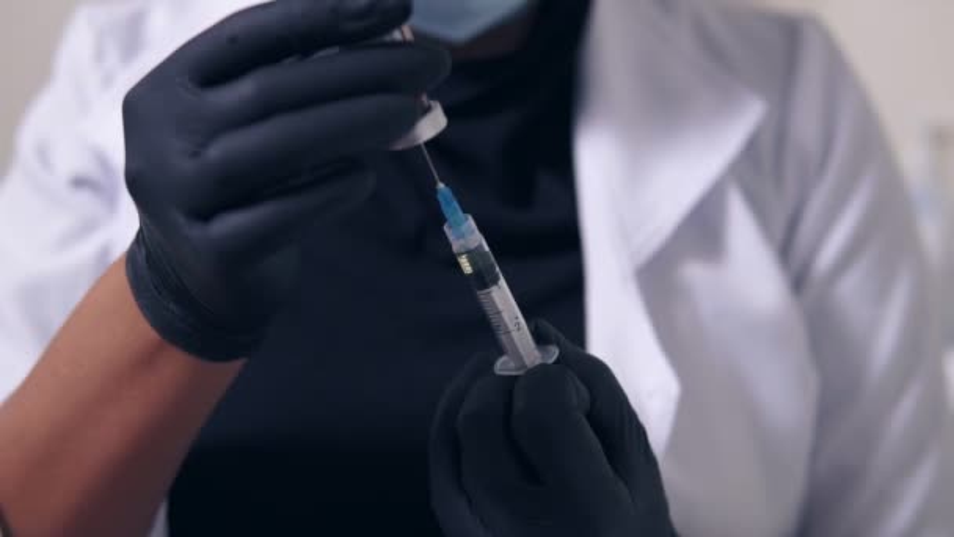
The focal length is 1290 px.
how wide would u say the vial is
Report lengths in cm. 2.7cm or so.
What's the camera's distance to the vial in cm? I'd say 54.5cm.
Estimate the physical length of the vial from the picture. Report lengths in cm. About 4.9cm, I think.
